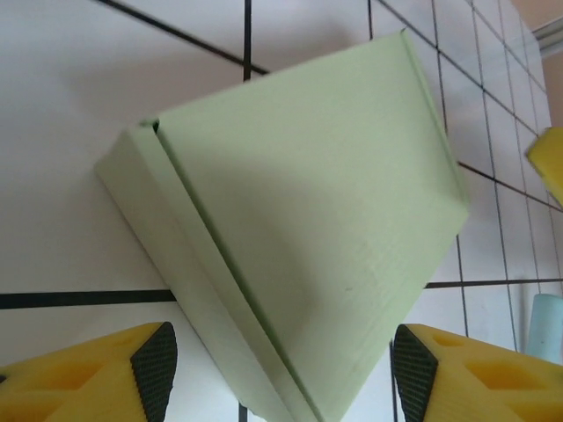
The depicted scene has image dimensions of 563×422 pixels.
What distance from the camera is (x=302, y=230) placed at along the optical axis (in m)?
0.108

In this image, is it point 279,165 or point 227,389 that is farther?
point 227,389

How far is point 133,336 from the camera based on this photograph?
3.24 inches

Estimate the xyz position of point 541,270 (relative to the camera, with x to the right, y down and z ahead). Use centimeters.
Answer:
(30.7, 6.7, 40.5)

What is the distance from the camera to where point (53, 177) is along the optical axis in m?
0.102

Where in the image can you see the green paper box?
(308, 229)

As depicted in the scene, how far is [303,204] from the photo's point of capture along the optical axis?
11.0cm

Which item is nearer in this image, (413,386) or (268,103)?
(413,386)

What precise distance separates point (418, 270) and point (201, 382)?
0.096 metres

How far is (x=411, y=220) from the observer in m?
0.149

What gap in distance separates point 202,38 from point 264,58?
0.107ft

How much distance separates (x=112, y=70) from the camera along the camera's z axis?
118 millimetres

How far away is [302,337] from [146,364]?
4.3 centimetres

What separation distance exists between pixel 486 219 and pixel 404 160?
0.214 metres

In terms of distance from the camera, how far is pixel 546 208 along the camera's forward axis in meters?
0.461

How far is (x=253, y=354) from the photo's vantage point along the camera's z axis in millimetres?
91

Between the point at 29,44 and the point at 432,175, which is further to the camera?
the point at 432,175

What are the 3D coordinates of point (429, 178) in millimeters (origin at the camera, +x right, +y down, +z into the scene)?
(72, -17, 166)
